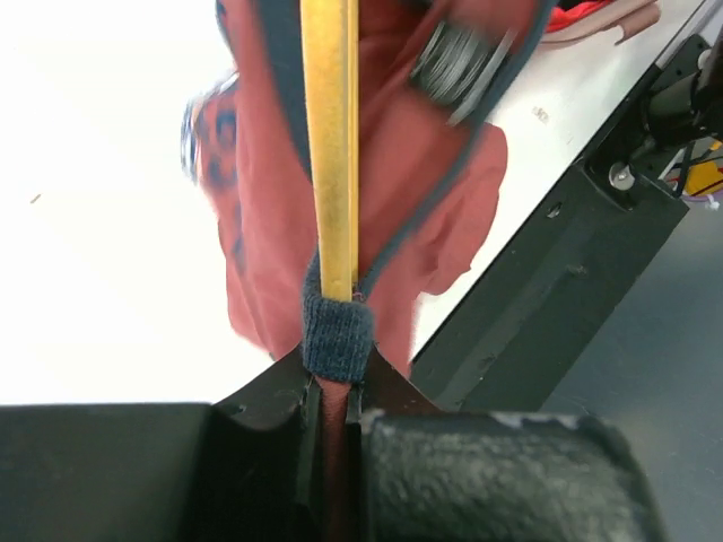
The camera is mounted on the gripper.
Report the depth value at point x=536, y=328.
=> 44.5 cm.
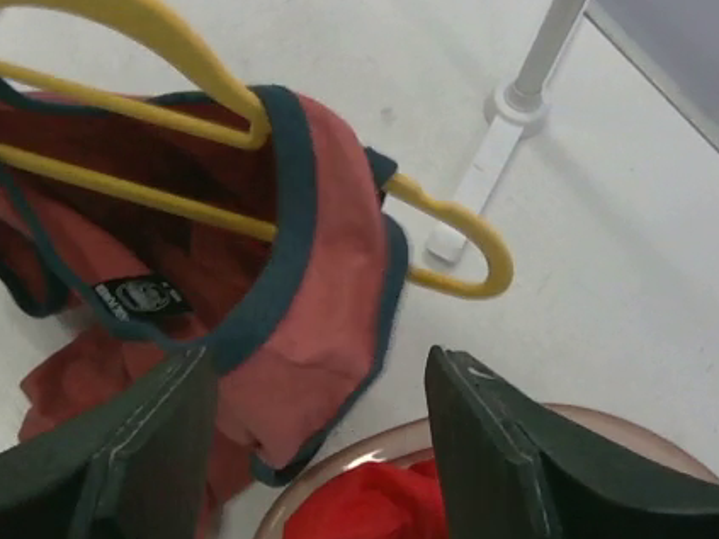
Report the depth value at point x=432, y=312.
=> 58.0 cm.
